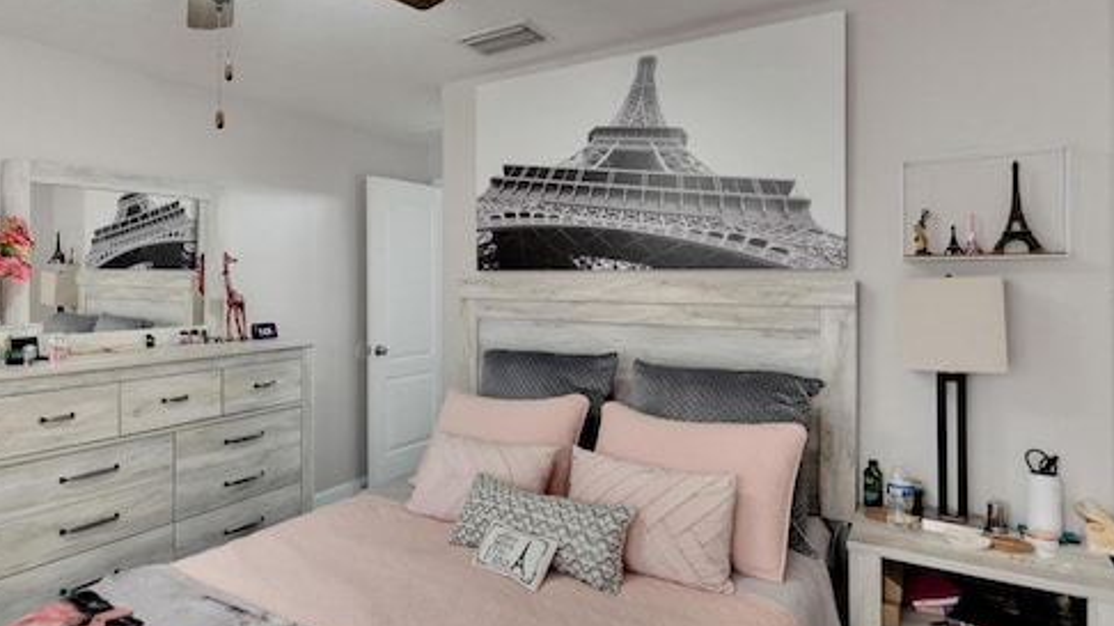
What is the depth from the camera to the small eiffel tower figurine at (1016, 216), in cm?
214.8
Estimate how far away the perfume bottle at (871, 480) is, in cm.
237.5
